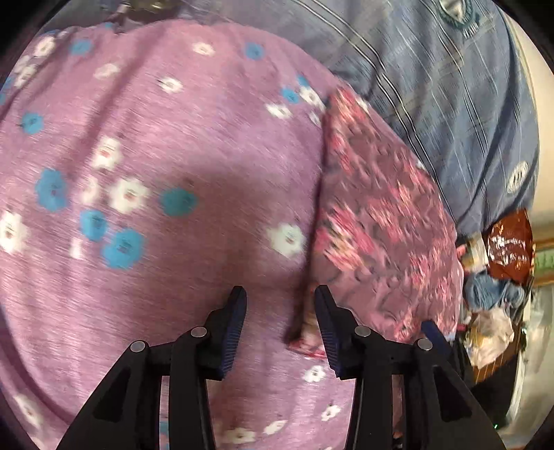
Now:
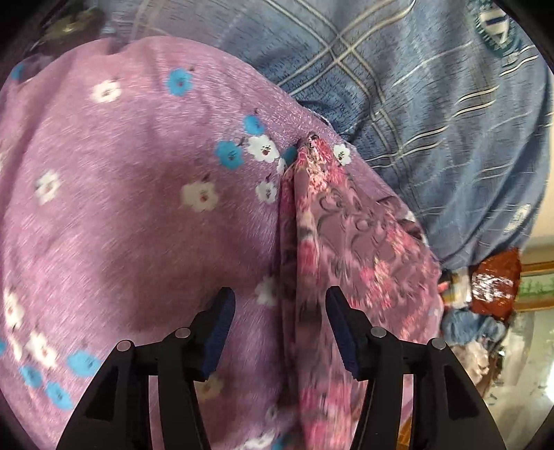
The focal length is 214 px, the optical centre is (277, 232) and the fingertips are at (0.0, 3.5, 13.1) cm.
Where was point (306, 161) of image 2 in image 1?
[338, 103]
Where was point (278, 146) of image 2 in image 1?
[319, 95]
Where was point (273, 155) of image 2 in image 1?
[316, 100]
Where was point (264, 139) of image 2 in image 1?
[310, 89]
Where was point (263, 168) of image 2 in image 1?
[311, 107]
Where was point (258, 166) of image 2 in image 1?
[308, 106]
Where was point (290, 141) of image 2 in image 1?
[326, 93]
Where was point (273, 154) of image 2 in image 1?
[316, 99]
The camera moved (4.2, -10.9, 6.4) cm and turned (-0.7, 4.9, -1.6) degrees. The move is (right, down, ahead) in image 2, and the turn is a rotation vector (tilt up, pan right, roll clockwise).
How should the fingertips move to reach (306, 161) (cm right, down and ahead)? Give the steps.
Match in image 1: (338, 103)
Lens distortion: too large to triangulate
Depth by eye ≈ 14.0 cm
Right of the camera ≈ 2.0 cm
Down from the camera ≈ -4.8 cm
Offset = (right, down, depth) - fingertips = (2.0, -4.8, 14.0) - (0.0, 3.5, 13.1) = (2.0, -8.3, 0.9) cm
Between the fingers? no
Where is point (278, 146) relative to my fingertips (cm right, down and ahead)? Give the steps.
Match in image 1: (319, 95)
Lens distortion: too large to triangulate
Depth by eye ≈ 14.8 cm
Right of the camera ≈ 0.1 cm
Down from the camera ≈ -6.2 cm
Offset = (right, down, depth) - fingertips = (0.1, -6.2, 14.8) - (0.0, 3.5, 13.1) = (0.1, -9.7, 1.7) cm
Between the fingers? no
